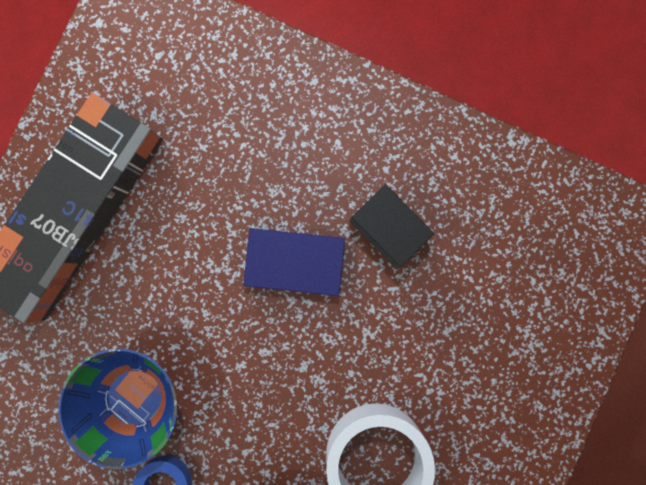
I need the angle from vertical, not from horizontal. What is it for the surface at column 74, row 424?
23°.
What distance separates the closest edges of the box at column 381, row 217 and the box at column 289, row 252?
16 millimeters.
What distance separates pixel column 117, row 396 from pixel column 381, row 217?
305 millimeters.
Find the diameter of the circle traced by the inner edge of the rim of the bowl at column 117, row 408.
100 millimeters.
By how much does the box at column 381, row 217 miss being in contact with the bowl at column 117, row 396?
216 millimeters.
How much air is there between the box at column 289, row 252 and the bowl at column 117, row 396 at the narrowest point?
104 millimeters.
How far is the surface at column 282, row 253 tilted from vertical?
90°.
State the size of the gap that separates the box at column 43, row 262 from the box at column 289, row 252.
123 millimeters.
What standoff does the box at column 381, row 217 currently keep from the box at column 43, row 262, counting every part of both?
203 millimeters.
